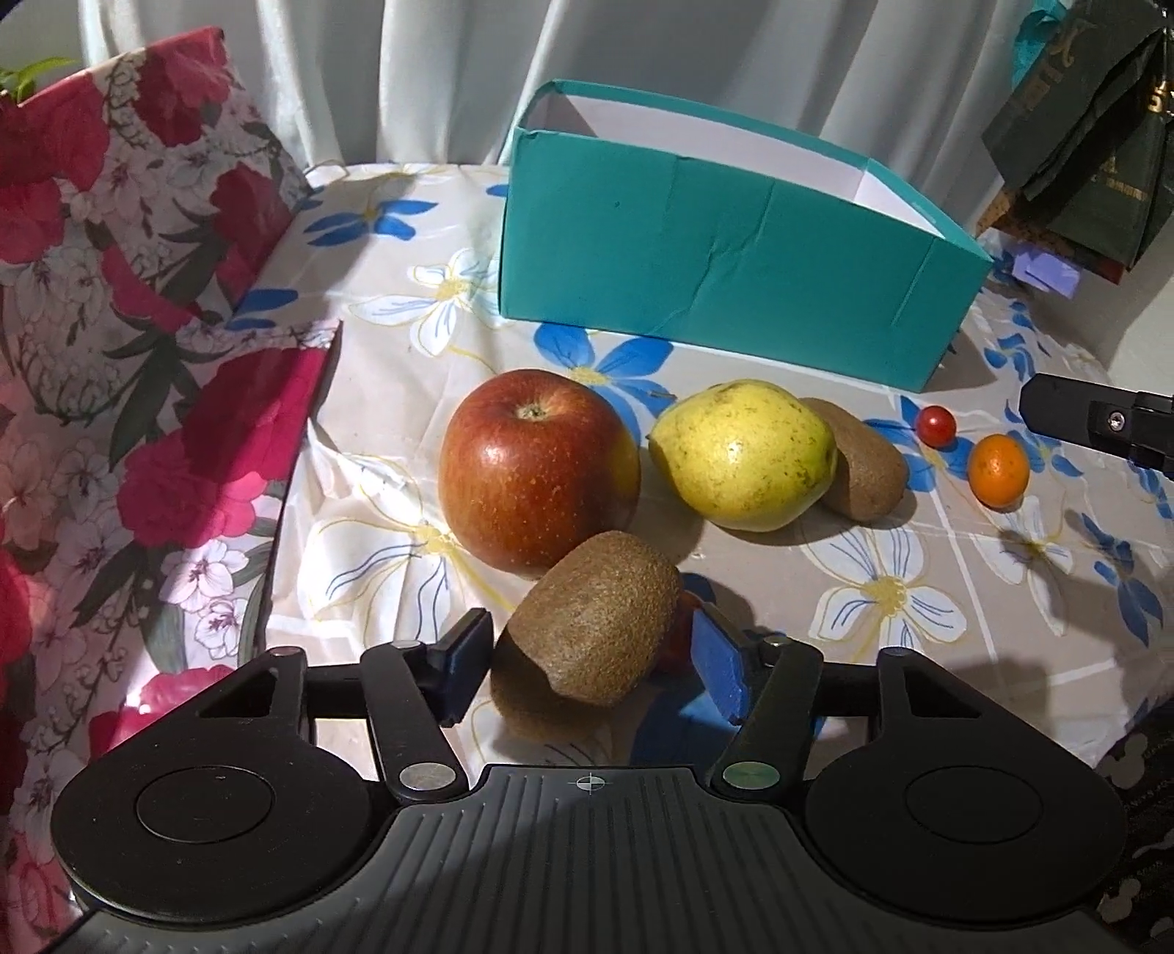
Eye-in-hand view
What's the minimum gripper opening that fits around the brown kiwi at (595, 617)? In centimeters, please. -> About 3.6cm.
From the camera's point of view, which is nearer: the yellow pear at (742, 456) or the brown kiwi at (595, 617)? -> The nearer one is the brown kiwi.
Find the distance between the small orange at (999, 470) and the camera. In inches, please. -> 9.6in from the camera.
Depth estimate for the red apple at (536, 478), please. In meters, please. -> It's roughly 0.159m from the lens.
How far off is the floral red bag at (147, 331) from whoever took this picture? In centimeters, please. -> 21.4cm.
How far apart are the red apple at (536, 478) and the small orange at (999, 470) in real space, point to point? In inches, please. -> About 10.2in, straight-line.
